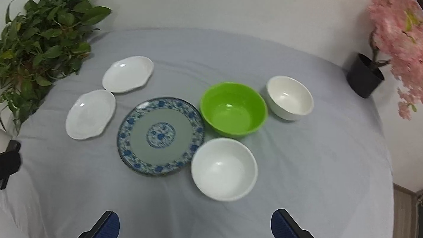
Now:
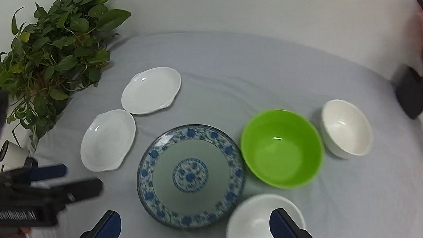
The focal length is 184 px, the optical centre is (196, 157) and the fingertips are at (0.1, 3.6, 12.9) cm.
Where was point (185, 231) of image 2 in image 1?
[158, 176]
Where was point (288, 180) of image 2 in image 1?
[239, 131]
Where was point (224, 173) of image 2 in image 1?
[188, 131]
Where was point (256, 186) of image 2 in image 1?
[213, 137]
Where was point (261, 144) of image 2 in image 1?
[216, 109]
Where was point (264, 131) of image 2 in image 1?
[218, 100]
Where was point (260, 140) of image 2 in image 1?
[215, 106]
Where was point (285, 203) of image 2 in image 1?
[238, 145]
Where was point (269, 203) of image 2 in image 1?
[224, 145]
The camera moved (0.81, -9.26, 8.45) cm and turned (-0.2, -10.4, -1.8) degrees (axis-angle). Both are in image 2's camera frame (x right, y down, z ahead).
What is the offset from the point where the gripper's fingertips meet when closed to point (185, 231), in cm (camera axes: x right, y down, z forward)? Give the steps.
In image 1: (158, 176)
Lens distortion: small
Without the rotation = (158, 176) rotated by (0.2, 10.4, 1.8) degrees = (191, 174)
Parallax in y = 174 − 231 = -57 px
Pixels from centre = 174 − 157 = 17 px
Depth = (focal length × move down − pixels from centre × move ahead) / parallax = (184 × (-9.26) − 17 × 8.45) / (-57) = (-1703.84 − 143.65) / (-57) = -1847.49 / (-57) = 32.4 cm
Right of the camera ≈ -1.9 cm
Down from the camera ≈ 13.8 cm
From the fingertips = (right, down, depth) − fingertips = (-1.9, 13.8, 32.4) − (0.1, 3.6, 12.9) = (-2.0, 10.2, 19.5) cm
Between the fingers? no
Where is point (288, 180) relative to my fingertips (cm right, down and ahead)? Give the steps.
In image 1: (239, 131)
Lens distortion: large, but it has little effect on this depth
Without the rotation = (239, 131) rotated by (0.2, 10.4, 1.8) degrees = (277, 131)
Parallax in y = 131 − 180 = -49 px
Pixels from centre = 131 − 157 = -26 px
Depth = (focal length × move down − pixels from centre × move ahead) / parallax = (184 × (-9.26) − (-26) × 8.45) / (-49) = (-1703.84 − (-219.7)) / (-49) = -1484.14 / (-49) = 30.3 cm
Right of the camera ≈ 16.8 cm
Down from the camera ≈ 4.2 cm
From the fingertips = (right, down, depth) − fingertips = (16.8, 4.2, 30.3) − (0.1, 3.6, 12.9) = (16.7, 0.6, 17.4) cm
Between the fingers? no
